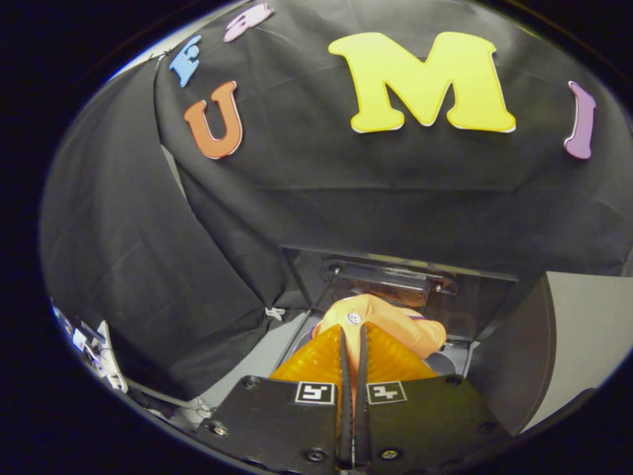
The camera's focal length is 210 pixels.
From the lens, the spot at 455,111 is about 0.292 m away.
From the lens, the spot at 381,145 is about 0.435 m away.
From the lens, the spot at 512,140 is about 0.264 m away.
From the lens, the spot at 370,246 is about 0.697 m away.
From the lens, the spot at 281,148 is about 0.549 m away.
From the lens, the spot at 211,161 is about 0.696 m away.
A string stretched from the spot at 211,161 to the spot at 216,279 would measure 0.644 m.
